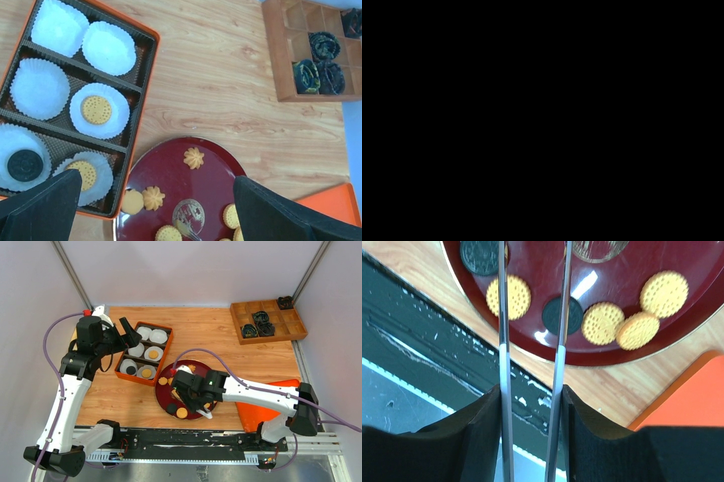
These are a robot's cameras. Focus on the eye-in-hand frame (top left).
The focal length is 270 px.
The along-axis distance from the fingertips to the orange box at x=138, y=116 works out to 22.4 cm.
Measured against the claw, the orange box at x=138, y=116 lies left.
